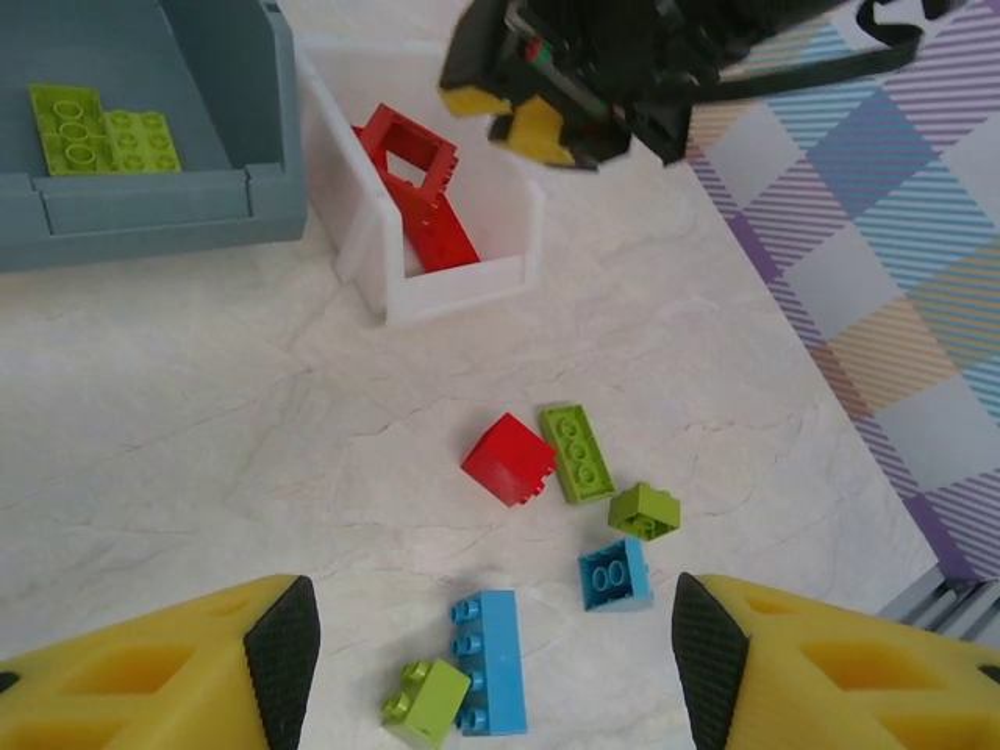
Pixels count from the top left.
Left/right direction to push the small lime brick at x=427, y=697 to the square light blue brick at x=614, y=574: right.
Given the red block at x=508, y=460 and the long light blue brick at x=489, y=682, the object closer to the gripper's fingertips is the long light blue brick.
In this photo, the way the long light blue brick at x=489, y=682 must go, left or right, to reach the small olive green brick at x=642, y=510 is right.
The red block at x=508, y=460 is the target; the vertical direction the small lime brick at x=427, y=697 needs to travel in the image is up.
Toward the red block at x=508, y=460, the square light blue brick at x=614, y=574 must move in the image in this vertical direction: up.
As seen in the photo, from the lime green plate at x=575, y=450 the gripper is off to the left.
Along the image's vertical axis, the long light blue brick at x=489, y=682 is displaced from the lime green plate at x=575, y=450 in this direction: down.
